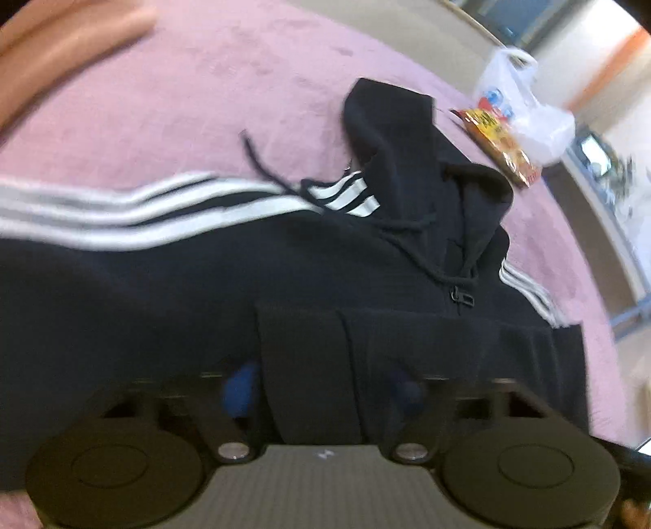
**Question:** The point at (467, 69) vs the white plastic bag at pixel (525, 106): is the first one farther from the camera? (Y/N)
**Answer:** Y

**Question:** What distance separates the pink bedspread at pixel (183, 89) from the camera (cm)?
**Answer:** 24.0

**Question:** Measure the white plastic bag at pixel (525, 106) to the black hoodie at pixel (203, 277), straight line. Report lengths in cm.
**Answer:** 113.1

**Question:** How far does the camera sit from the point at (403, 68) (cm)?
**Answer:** 67.2

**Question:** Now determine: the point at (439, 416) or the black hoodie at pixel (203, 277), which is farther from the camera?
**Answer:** black hoodie at pixel (203, 277)

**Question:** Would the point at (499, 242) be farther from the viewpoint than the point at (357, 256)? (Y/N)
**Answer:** Y

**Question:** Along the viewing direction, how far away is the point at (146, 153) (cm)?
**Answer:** 18.8

